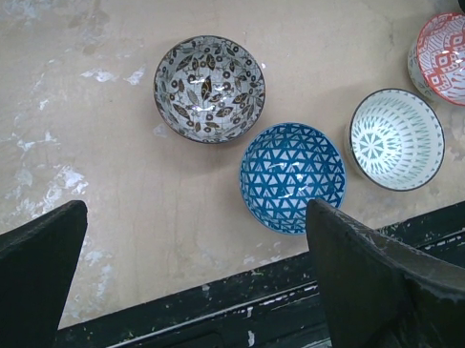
After a 0.54 m push forward along its pointing axis, is the end effector still shy of the brown-and-white patterned bowl at <209, 90>? Reply YES or NO.
NO
What forward distance along the approach axis separates the fingertips from the dark blue bowl at <292, 166> in m? Roughly is fine.
about 0.19 m
Operator question: is the dark blue bowl at <292, 166> on the right of the gripper? Reply YES or NO.
YES
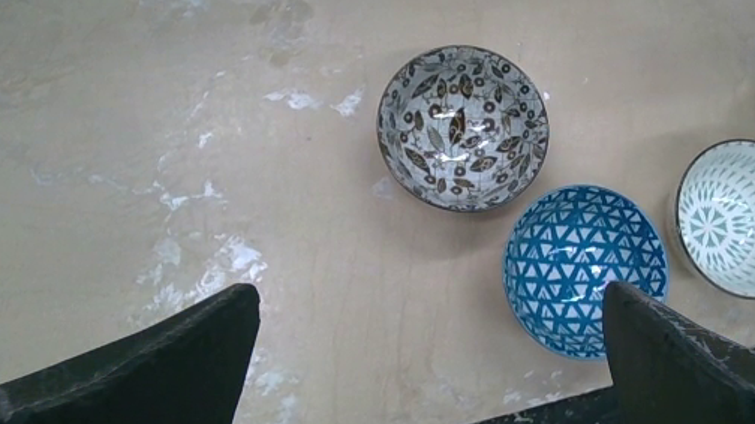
After a 0.2 m push forward along its pointing axis, is the end effector still shy of the brown-and-white patterned bowl at <462, 117>? Reply YES or NO.
YES
What forward distance along the approach axis separates the fingertips from the dark blue bowl at <581, 237> in m? Roughly is fine.
about 0.19 m
Operator question: is the dark blue bowl at <581, 237> on the right of the gripper? Reply YES or NO.
YES
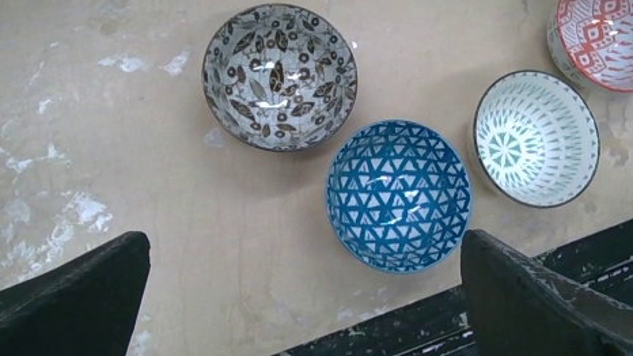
After a 0.67 m push forward along its pointing axis, is the end effector still shy of the bowl at <279, 67>? Reply YES or NO.
NO
Operator question: is the bowl at <279, 67> on the right of the gripper? Reply YES or NO.
NO
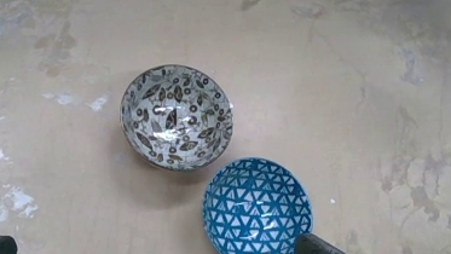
After a 0.4 m push forward along its pointing axis, is the end effector still shy of the bowl at <255, 202>? Reply YES or NO.
NO
Operator question: is the bowl at <255, 202> on the right of the gripper? Reply YES or NO.
YES
